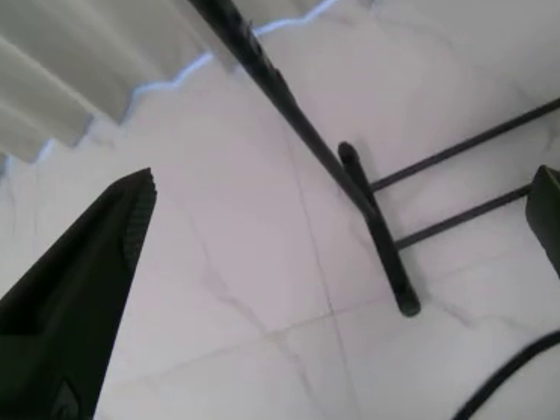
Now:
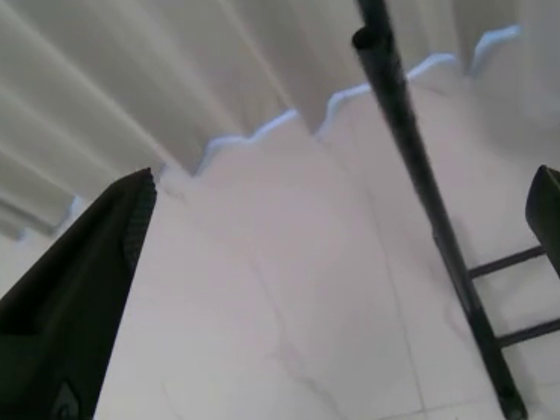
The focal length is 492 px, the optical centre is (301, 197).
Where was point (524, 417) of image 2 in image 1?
[416, 309]
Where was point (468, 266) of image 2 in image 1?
[370, 181]
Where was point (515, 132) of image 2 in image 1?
[414, 54]
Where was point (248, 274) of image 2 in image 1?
[175, 210]
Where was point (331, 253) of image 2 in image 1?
[249, 183]
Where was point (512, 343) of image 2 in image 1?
[407, 245]
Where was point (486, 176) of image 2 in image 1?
[388, 97]
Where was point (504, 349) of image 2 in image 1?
[401, 252]
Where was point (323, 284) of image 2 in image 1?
[243, 212]
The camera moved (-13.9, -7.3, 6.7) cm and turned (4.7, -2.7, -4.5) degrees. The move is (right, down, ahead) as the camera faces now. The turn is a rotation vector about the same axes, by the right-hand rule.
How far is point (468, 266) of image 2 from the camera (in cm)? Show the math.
Match in image 1: (370, 181)
Lens distortion: small
Corrected for the turn = (370, 181) rotated by (-4.7, 2.7, 4.5) degrees = (393, 228)
Parallax in x = 393 - 468 = -75 px
Pixels from centre = 393 - 301 = 92 px
Depth = (focal length · move right - pixels from centre · move ahead) / parallax = (492 · (-13.9) - 92 · 6.7) / (-75) = (-6838.8 - 616.4) / (-75) = -7455.2 / (-75) = 99.4 cm
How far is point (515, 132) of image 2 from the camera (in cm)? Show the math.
Match in image 1: (414, 54)
Lens distortion: small
Corrected for the turn = (414, 54) rotated by (-4.7, 2.7, 4.5) degrees = (446, 105)
Parallax in x = 446 - 515 = -69 px
Pixels from centre = 446 - 301 = 145 px
Depth = (focal length · move right - pixels from centre · move ahead) / parallax = (492 · (-13.9) - 145 · 6.7) / (-69) = (-6838.8 - 971.5) / (-69) = -7810.3 / (-69) = 113.2 cm
